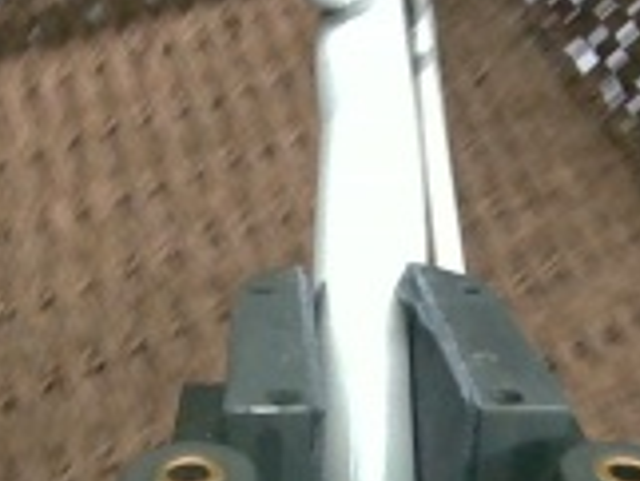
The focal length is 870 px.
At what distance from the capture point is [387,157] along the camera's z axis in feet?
0.467

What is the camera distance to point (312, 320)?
0.327 feet

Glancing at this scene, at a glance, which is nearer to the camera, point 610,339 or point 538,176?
point 610,339

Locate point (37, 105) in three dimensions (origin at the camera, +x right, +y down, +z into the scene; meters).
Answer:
(-0.089, -0.042, 0.271)

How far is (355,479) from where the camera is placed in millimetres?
94

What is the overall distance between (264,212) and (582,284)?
0.315 feet

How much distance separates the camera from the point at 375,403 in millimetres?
100

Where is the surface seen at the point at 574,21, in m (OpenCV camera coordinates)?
(0.083, -0.072, 0.290)

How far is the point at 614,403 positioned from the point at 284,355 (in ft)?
0.573

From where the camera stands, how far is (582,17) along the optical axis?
0.286 metres

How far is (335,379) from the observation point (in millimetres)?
105

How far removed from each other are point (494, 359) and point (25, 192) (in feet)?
0.652

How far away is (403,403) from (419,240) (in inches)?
1.50

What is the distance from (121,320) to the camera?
0.236m

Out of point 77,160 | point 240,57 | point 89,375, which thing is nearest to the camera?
point 89,375

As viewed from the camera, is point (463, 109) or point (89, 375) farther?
point (463, 109)

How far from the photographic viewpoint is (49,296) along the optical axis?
23.6 cm
